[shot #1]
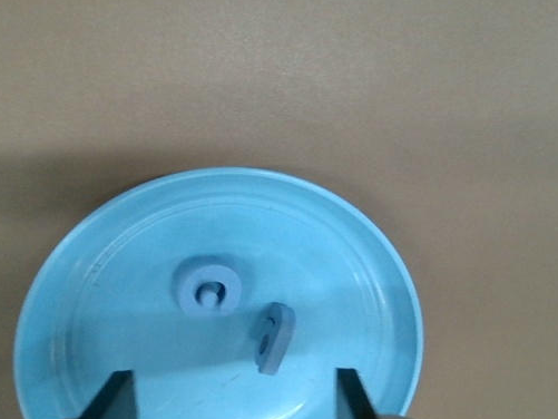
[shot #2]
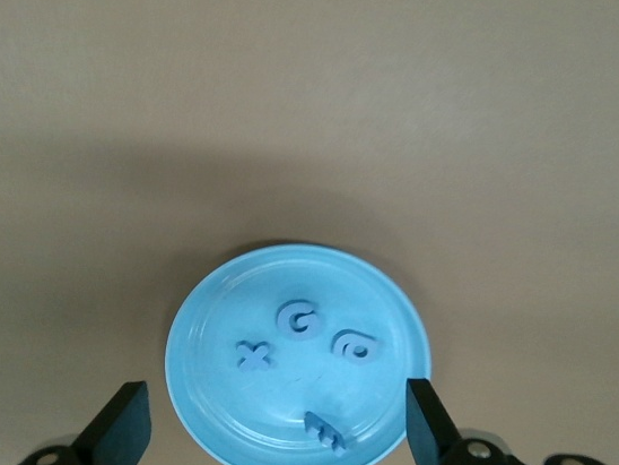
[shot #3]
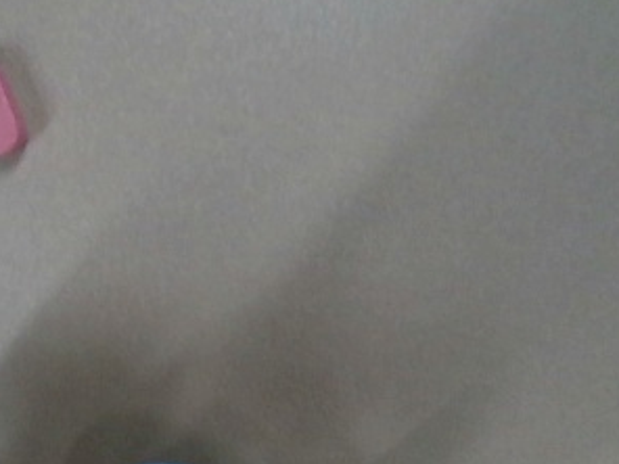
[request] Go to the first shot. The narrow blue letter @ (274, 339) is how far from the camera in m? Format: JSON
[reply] {"estimate_m": 0.217}
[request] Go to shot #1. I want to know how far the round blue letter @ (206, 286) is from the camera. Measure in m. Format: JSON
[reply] {"estimate_m": 0.214}
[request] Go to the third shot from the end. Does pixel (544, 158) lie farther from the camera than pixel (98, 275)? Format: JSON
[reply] {"estimate": true}
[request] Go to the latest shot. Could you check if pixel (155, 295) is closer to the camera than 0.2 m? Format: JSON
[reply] {"estimate": true}
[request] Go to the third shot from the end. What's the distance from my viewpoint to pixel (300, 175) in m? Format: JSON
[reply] {"estimate_m": 0.217}
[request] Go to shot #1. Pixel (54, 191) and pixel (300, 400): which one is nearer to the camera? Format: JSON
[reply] {"estimate": "pixel (54, 191)"}
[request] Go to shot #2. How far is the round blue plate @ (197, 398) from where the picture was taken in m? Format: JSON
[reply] {"estimate_m": 0.340}
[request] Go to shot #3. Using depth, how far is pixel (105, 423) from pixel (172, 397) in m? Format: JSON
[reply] {"estimate_m": 0.014}
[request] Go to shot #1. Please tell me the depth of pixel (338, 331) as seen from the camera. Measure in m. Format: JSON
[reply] {"estimate_m": 0.230}
